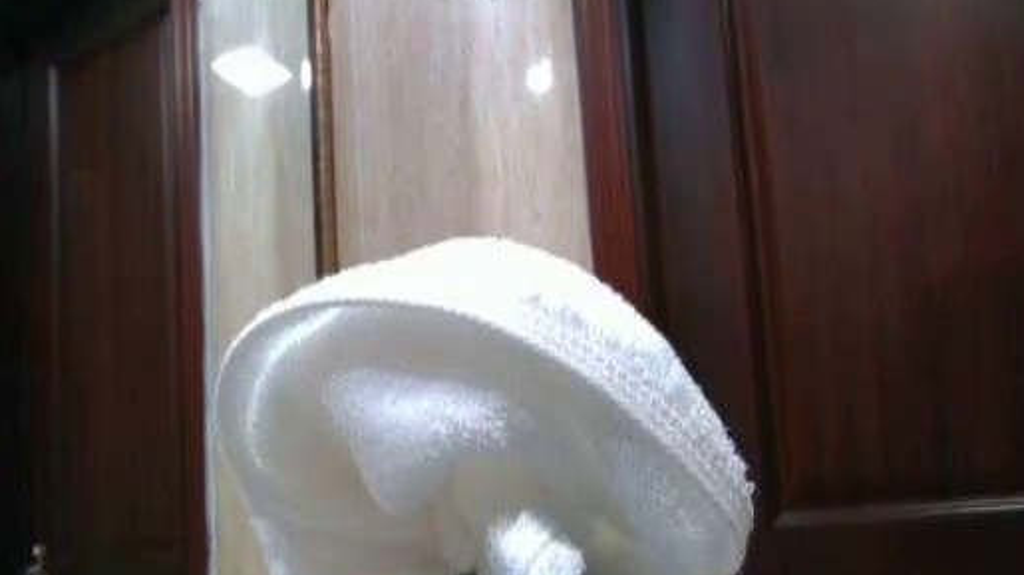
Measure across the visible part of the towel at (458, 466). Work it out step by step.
Actual size: about 13.6 cm
Endpoints: (259, 538), (693, 382)
Size in pixels = sqrt((693 - 259)^2 + (538 - 382)^2) = 461 px
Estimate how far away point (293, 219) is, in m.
1.166
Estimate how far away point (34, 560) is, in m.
1.536
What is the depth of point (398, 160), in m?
1.082
